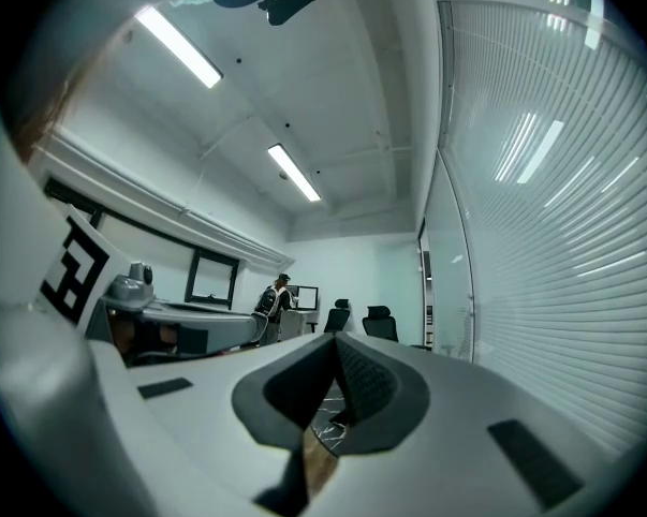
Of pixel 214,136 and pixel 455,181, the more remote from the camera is pixel 214,136.
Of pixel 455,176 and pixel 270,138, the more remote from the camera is pixel 270,138.
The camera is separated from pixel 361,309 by 9.9 feet.
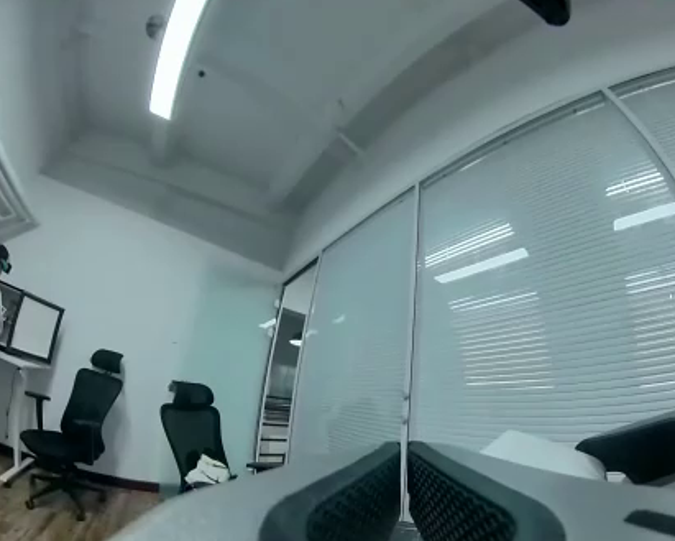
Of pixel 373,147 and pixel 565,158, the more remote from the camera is pixel 373,147.
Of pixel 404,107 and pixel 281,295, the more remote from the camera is pixel 281,295.
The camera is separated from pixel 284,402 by 8.3 feet.
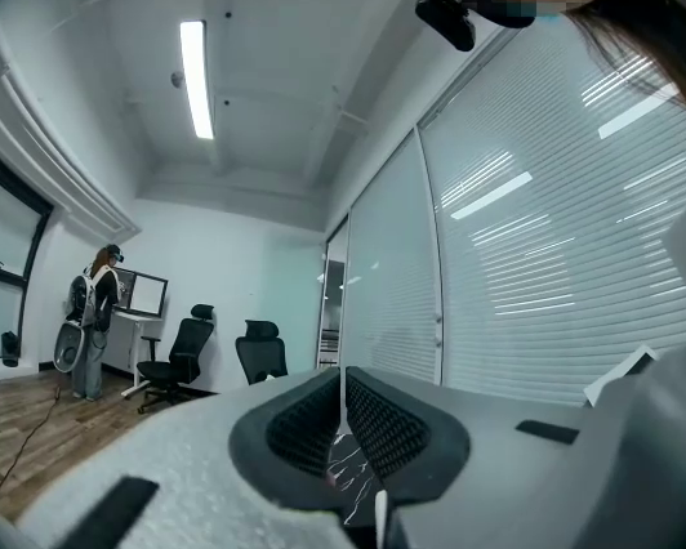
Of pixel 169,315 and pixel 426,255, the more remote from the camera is pixel 169,315.
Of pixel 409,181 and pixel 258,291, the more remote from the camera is pixel 258,291.
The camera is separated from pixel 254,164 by 9.4 feet.
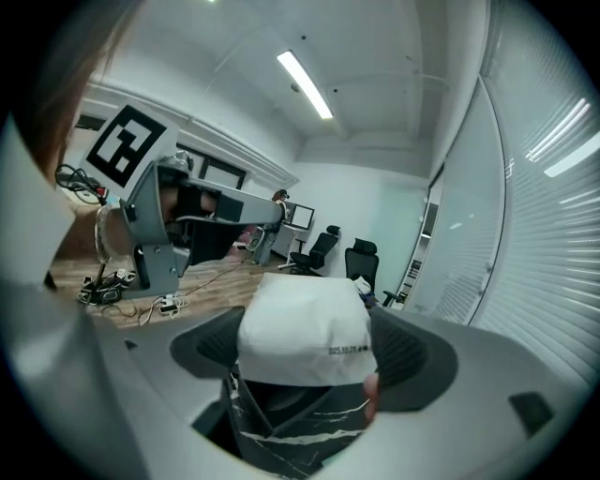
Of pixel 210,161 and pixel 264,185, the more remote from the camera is pixel 264,185.
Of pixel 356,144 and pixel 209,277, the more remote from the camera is pixel 356,144.
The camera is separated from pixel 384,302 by 4.7 feet.
